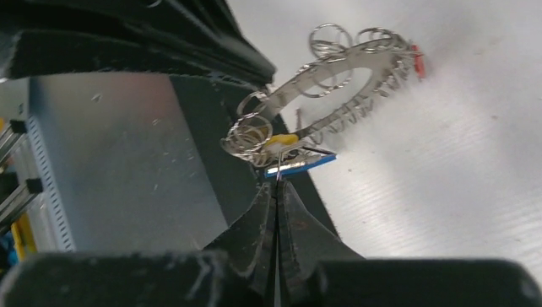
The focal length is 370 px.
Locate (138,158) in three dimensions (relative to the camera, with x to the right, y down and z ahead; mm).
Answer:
(-189, 6, 527)

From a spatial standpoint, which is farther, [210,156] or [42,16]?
[210,156]

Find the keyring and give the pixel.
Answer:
(335, 93)

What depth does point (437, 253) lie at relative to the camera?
0.31 m

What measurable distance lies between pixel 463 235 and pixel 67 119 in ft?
2.01

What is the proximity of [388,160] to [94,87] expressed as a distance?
1.547ft

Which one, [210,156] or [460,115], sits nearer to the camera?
[460,115]

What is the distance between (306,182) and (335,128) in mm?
65

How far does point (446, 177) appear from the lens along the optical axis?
308 mm

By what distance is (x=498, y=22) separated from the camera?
11.11 inches

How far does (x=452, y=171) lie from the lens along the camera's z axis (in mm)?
305

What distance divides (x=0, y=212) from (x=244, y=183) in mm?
591

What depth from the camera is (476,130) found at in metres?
0.29

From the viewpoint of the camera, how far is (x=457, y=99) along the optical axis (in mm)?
301

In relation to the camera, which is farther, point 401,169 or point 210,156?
point 210,156

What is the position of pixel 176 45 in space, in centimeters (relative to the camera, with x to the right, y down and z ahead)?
(-4.1, -4.7, 15.9)

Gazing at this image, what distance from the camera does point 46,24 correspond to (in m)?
0.12

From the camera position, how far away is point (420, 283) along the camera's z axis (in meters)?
0.03

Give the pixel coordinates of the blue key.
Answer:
(301, 165)
